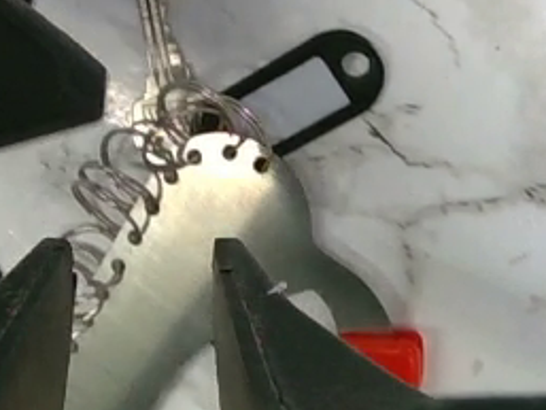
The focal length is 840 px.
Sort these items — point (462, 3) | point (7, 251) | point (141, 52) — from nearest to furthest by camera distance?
point (462, 3) < point (141, 52) < point (7, 251)

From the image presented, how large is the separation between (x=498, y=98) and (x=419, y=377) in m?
0.07

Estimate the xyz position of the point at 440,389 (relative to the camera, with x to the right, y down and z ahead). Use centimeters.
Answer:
(4.0, 4.5, 21.4)

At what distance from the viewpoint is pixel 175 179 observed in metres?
0.22

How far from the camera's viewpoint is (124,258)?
0.23m

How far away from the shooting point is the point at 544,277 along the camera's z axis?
20.1 cm

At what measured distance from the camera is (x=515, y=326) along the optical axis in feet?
0.67

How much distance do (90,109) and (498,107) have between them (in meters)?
0.09

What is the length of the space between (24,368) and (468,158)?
0.13 metres

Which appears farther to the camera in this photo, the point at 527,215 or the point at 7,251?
the point at 7,251

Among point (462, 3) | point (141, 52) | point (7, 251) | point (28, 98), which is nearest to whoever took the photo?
point (28, 98)

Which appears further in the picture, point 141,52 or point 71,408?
point 71,408

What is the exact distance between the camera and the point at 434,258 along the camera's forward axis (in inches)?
8.14

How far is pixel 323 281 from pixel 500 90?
63mm

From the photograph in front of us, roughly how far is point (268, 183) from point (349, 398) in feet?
0.44

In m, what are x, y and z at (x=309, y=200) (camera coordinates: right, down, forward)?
(0.009, -0.001, 0.212)

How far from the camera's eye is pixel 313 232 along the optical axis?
214 mm

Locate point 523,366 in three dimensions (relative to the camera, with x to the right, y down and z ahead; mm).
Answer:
(58, 38, 207)

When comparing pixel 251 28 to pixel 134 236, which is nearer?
pixel 251 28

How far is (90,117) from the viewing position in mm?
163

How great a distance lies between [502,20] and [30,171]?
132 mm

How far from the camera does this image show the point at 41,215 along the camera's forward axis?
0.773 ft

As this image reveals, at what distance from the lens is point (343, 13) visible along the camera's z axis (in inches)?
7.86
